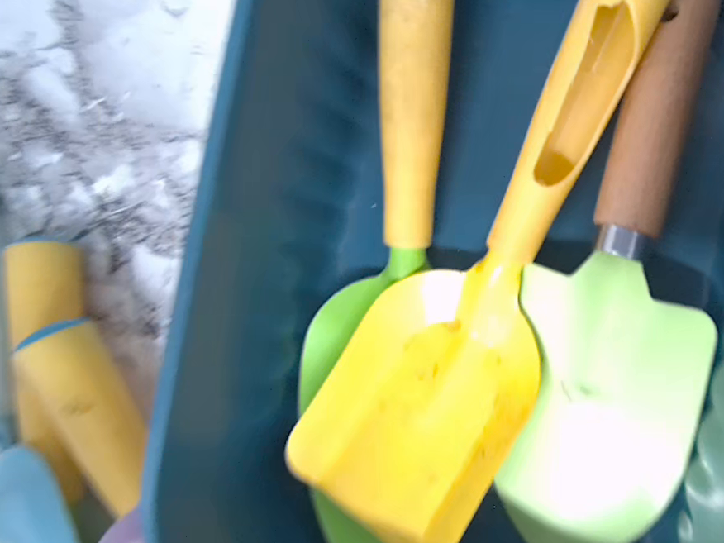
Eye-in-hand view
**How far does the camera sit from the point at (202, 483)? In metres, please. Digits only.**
0.19

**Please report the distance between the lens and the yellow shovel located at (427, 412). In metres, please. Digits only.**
0.19

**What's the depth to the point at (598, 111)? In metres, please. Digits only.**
0.16

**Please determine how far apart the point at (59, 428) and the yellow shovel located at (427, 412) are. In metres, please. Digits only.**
0.14

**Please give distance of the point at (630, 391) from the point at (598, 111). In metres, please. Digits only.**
0.08

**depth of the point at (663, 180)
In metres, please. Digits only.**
0.15

